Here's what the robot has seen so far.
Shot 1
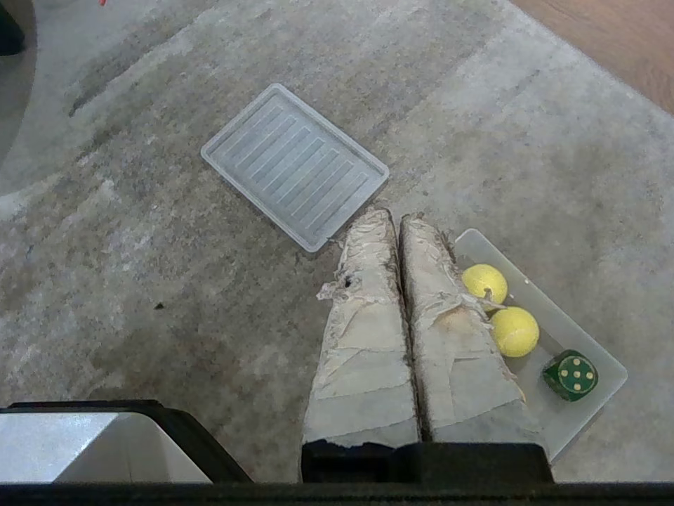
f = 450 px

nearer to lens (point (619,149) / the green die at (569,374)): green die at (569,374)
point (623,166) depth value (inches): 26
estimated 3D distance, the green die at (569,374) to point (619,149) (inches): 15
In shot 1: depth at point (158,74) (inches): 32
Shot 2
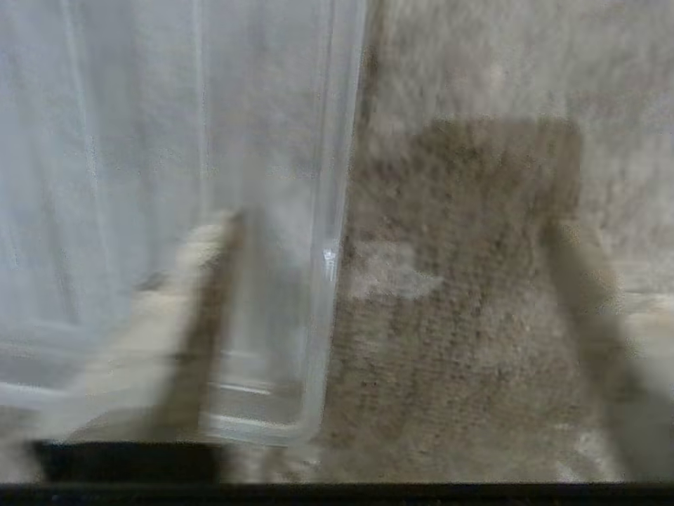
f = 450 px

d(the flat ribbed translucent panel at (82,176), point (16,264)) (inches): 2
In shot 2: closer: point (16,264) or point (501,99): point (501,99)
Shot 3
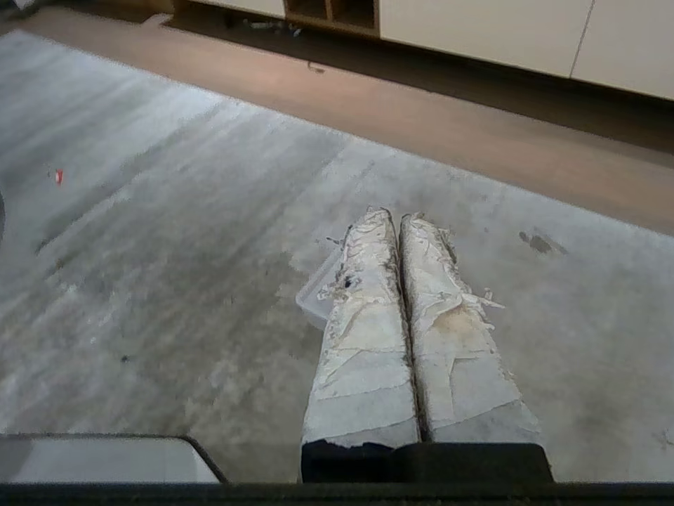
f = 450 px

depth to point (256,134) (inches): 51
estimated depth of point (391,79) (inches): 57
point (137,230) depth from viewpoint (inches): 42
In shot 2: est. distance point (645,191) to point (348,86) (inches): 3
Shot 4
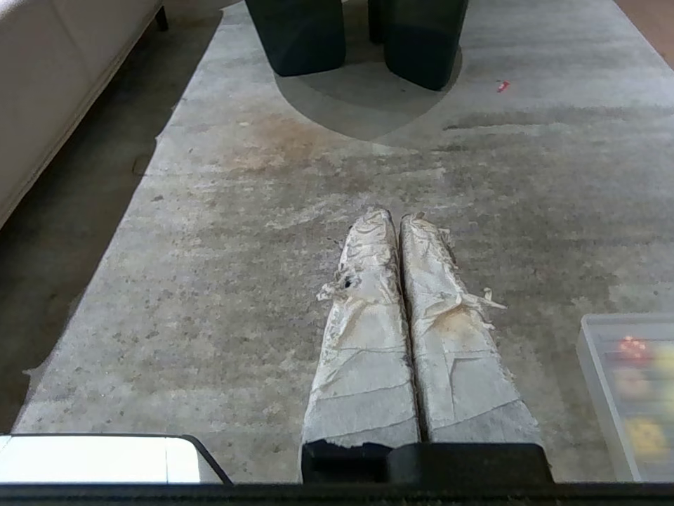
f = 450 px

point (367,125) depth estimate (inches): 49
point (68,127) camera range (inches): 44
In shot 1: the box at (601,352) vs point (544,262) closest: box at (601,352)
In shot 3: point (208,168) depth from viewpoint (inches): 47
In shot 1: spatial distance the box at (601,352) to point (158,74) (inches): 33
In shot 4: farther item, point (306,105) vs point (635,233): point (306,105)
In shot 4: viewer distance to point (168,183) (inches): 46
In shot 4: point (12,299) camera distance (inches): 38
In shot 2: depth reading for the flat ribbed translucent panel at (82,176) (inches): 6
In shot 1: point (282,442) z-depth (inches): 24
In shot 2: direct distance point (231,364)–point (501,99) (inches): 5
